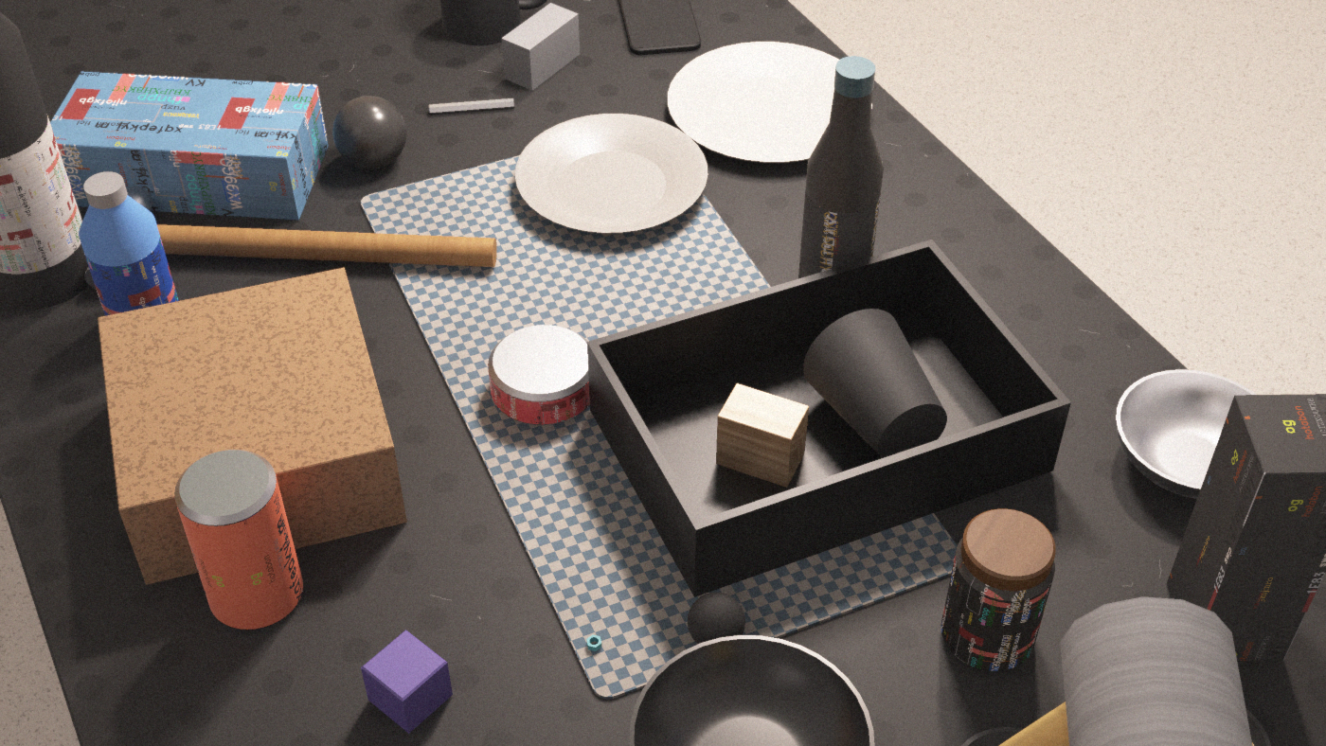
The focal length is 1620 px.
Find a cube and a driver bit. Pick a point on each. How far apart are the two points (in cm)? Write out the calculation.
Cube: at (407, 681), depth ≈ 105.1 cm
Driver bit: at (472, 106), depth ≈ 155.4 cm
Offset in the image plane ≈ 45.7 cm
Depth offset = 155.4 − 105.1 = 50.3 cm
Distance = √(offset in the image plane² + depth offset²) = √(45.7² + 50.3²) = 68.0 cm
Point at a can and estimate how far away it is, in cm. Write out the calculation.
Location: (240, 538)
Opposite edges: (193, 554), (287, 524)
Apparent size = √((287 − 193)² + (554 − 524)²) = 99 px
True size ≈ 6.3 cm
Depth = focal length × true size / apparent size = 1620 × 6.3 / 99 = 103.1 cm
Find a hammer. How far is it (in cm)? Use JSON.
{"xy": [318, 244], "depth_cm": 138.2}
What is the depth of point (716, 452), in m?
1.221
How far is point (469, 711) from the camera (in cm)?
108.1
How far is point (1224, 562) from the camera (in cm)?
104.1
